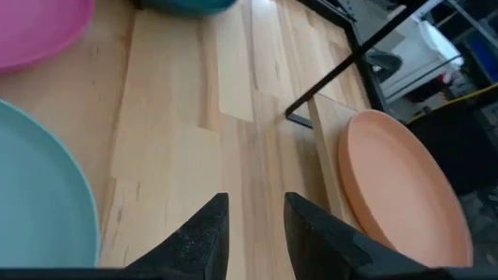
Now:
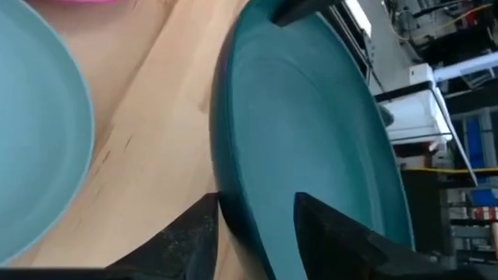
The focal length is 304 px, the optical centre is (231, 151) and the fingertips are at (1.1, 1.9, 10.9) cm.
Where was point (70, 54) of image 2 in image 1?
[38, 123]
